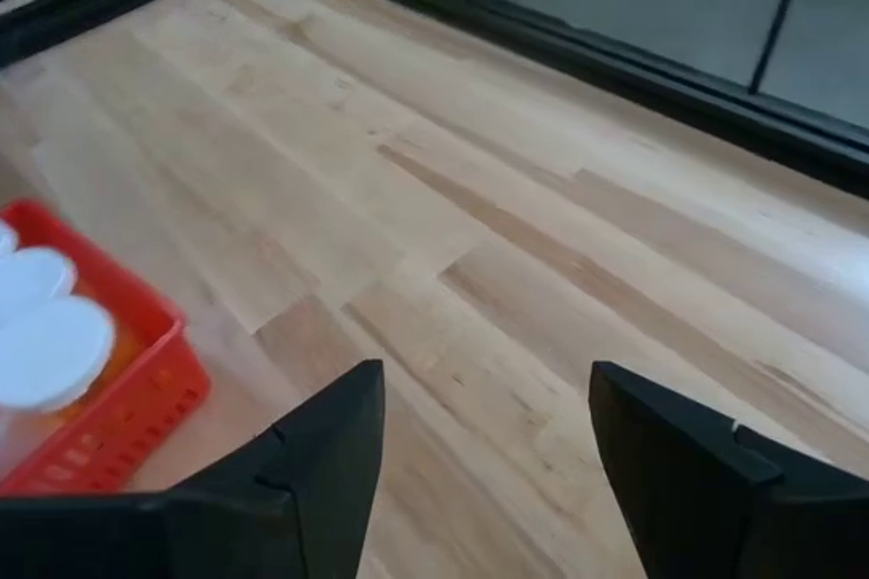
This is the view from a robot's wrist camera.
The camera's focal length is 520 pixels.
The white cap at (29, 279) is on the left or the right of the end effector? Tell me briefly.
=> left
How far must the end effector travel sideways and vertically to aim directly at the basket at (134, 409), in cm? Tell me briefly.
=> Go 13.6 cm to the left and 6.2 cm down.
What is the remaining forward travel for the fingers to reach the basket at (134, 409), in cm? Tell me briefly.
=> Around 8.2 cm to go.
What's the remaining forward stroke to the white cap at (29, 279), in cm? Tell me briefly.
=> Around 10.9 cm to go.
